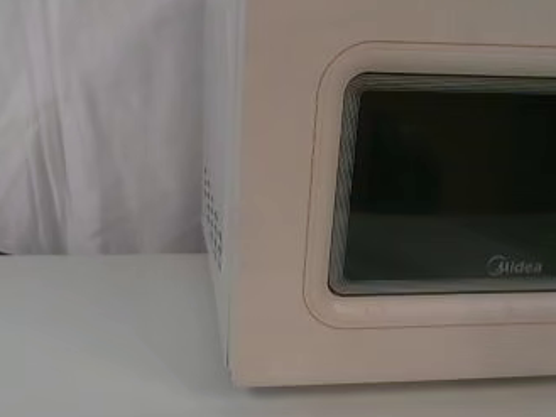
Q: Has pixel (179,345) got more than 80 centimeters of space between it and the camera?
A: no
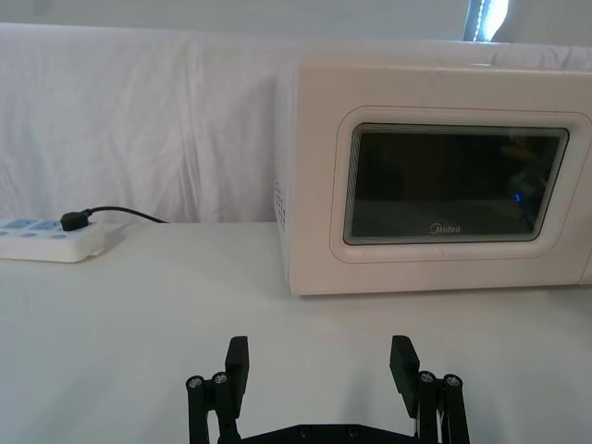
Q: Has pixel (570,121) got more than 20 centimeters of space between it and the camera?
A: yes
